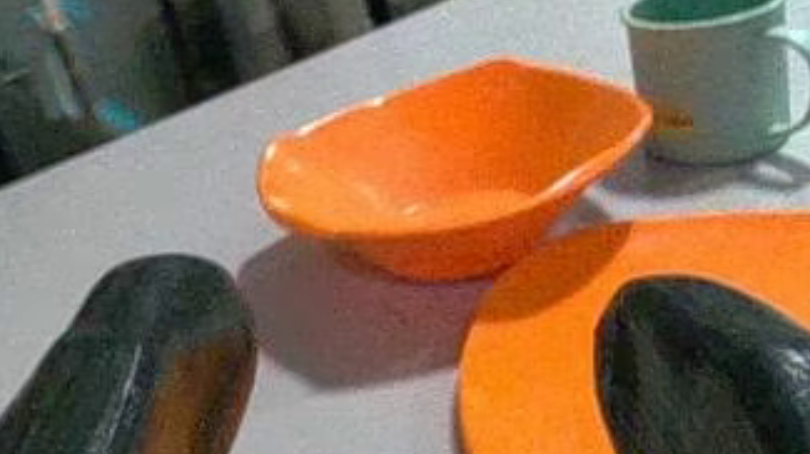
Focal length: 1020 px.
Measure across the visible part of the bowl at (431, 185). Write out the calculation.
Actual span ≈ 17.3 cm
Opposite edges: (294, 231), (649, 113)
Apparent span = √((649 - 294)² + (231 - 113)²) = 374 px
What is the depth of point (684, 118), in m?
0.524
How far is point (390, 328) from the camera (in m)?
0.461
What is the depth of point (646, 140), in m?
0.550
